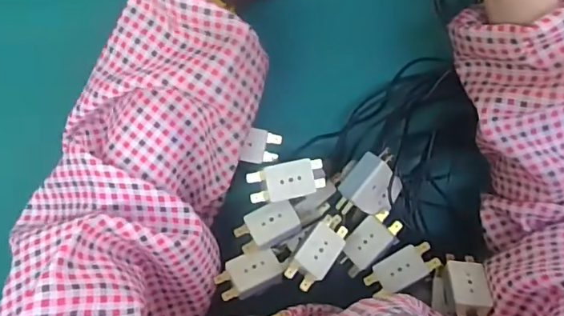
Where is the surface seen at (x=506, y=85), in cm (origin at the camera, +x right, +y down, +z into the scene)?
(15.9, -5.1, 34.9)

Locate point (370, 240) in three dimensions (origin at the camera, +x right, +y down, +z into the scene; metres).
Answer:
(0.071, 0.066, 0.399)

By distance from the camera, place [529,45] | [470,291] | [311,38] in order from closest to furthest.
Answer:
[529,45] → [470,291] → [311,38]

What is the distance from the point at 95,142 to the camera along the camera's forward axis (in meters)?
0.38

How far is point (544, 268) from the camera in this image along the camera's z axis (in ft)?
1.04

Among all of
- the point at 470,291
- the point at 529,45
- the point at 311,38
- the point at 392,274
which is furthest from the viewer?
the point at 311,38

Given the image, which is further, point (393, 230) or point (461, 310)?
point (393, 230)

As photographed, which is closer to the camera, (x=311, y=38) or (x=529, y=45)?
(x=529, y=45)

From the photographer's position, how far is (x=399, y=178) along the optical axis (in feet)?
1.35

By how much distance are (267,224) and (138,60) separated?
155mm

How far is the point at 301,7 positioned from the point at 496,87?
19.3 cm

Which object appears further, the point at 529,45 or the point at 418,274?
the point at 418,274

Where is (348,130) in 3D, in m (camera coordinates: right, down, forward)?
(0.056, -0.024, 0.424)

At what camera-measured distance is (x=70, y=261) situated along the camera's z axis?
30.2 centimetres

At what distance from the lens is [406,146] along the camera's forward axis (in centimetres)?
41.1

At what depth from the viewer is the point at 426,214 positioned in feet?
1.34

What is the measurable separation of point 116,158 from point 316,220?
6.29 inches

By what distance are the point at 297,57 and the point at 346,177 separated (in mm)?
145

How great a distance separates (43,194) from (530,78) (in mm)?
362

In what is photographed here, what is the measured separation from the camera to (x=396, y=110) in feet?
1.34

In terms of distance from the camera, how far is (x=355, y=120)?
421 millimetres

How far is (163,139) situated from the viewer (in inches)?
14.21

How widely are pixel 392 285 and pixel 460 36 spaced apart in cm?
19.6
